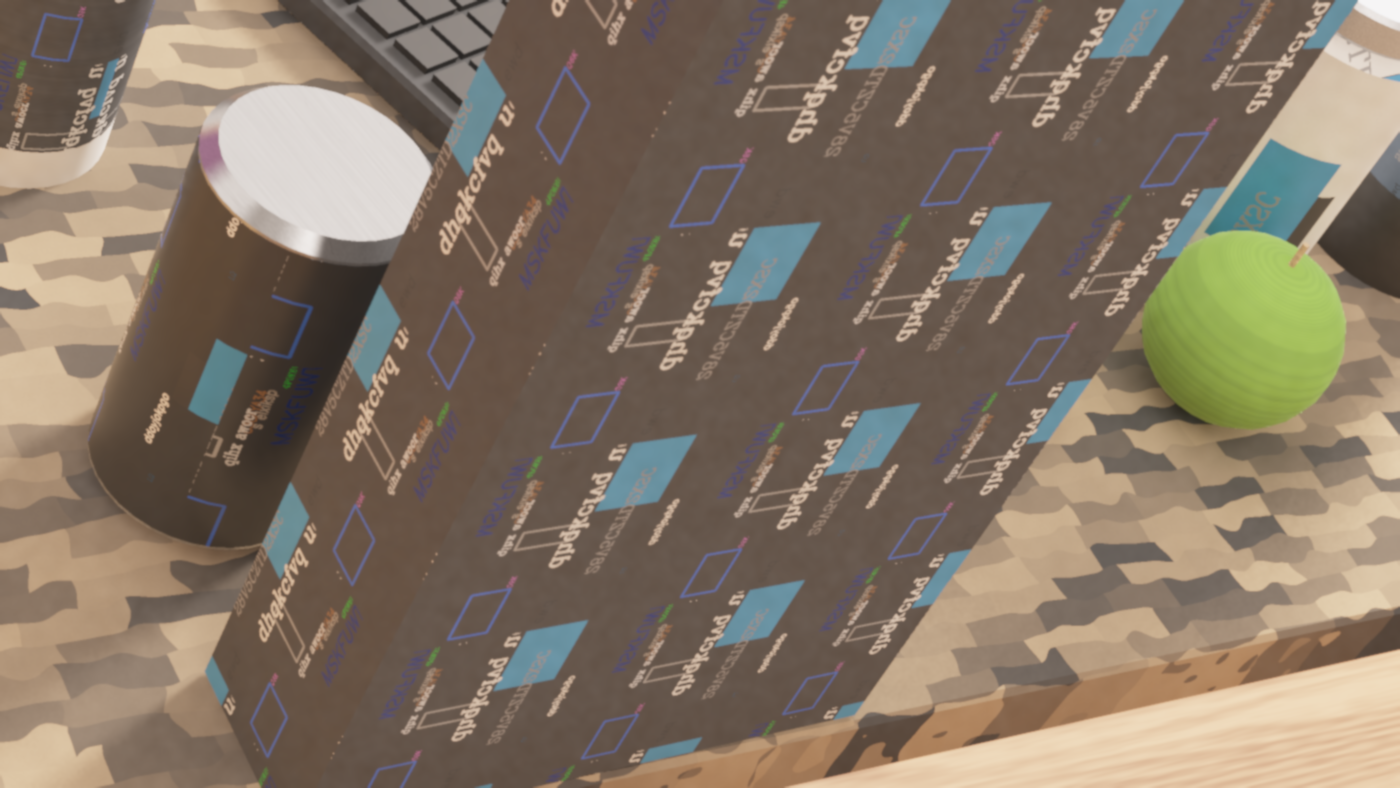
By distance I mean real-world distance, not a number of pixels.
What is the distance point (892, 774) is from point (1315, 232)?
45.51 inches

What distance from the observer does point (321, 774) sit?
2.318 feet

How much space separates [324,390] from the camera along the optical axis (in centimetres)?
74.5

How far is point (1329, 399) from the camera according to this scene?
3.472 ft

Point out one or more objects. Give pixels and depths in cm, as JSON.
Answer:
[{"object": "can", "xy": [251, 310], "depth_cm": 71.9}]

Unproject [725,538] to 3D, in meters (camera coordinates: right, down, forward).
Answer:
(0.006, 0.037, 0.714)

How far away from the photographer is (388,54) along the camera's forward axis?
950mm

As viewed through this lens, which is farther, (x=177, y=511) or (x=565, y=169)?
(x=177, y=511)

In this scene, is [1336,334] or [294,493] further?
[1336,334]

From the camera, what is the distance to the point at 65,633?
2.442ft

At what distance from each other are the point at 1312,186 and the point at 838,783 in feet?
3.810

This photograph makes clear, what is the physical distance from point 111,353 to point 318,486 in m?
0.155

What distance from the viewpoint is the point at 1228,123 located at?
0.677m

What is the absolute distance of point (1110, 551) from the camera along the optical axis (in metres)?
0.943

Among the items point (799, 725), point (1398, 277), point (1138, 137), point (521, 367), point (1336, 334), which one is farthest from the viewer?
point (1398, 277)

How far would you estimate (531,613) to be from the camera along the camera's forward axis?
2.279 ft

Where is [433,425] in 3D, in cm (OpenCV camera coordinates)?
(-6.1, 0.7, 64.6)

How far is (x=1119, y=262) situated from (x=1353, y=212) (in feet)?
1.451
